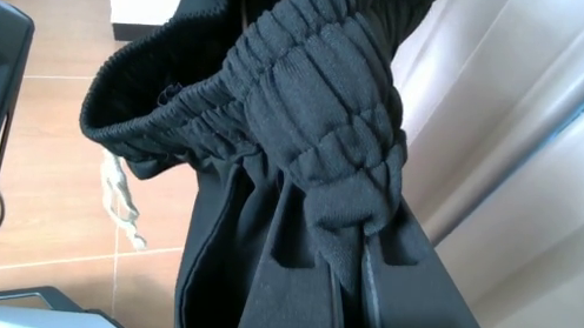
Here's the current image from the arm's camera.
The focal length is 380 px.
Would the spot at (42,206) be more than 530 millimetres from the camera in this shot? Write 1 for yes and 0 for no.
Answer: 1
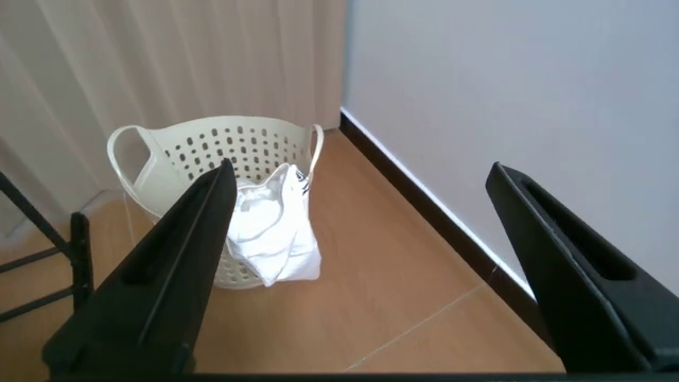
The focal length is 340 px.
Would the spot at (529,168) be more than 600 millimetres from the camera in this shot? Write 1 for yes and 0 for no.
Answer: 1
